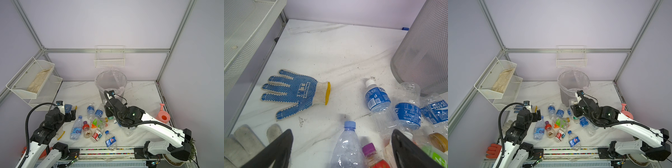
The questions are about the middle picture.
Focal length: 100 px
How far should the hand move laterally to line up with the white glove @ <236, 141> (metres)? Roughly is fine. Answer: 0.27 m to the left.
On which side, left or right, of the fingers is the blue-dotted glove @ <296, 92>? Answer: For the blue-dotted glove @ <296, 92>, it's left.
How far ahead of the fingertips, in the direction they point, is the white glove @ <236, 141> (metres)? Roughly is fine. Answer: About 0.10 m along the axis.
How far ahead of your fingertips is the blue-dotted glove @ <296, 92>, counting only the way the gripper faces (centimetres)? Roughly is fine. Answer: 21 cm.
